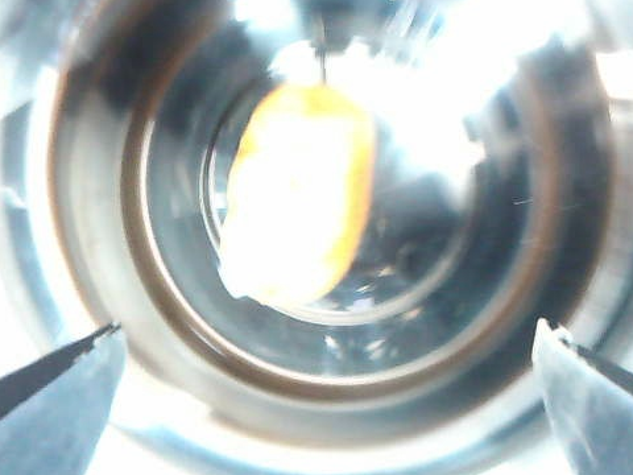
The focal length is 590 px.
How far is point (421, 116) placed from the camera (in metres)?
0.271

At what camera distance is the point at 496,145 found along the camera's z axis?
262 millimetres

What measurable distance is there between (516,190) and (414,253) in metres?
0.054

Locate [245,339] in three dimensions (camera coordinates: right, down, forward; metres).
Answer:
(-0.032, 0.047, 0.277)

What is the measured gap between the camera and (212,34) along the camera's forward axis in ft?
0.836

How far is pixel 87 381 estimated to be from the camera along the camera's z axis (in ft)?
0.311

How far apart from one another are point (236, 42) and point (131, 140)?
63 mm

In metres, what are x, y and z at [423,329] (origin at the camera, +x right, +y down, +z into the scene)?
(0.049, 0.042, 0.270)

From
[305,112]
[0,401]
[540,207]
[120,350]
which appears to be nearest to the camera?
[0,401]

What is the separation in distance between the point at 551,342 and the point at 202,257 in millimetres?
194

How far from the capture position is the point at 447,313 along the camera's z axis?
0.883 ft

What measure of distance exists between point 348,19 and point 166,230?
0.126 meters

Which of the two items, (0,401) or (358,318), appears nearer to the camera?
(0,401)

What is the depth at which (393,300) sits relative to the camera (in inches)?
10.68

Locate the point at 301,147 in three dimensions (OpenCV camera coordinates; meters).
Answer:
(-0.006, -0.036, 0.235)

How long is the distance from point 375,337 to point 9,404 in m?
0.208

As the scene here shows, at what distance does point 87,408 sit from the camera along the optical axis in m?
0.093

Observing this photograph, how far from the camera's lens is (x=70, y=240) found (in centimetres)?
25.3

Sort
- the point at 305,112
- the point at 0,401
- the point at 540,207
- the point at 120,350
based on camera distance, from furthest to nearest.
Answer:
the point at 540,207 → the point at 305,112 → the point at 120,350 → the point at 0,401

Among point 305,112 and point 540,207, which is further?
point 540,207

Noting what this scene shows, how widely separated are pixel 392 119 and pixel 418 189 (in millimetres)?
34

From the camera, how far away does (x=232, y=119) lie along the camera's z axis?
0.276 m

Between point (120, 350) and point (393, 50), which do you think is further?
point (393, 50)
